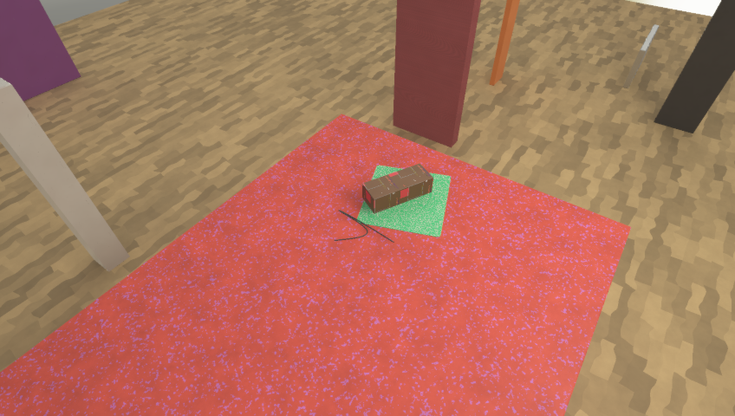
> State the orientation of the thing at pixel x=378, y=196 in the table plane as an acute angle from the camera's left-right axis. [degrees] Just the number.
27
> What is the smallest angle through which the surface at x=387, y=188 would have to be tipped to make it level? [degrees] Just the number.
1
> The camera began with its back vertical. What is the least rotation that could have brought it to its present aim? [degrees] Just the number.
46
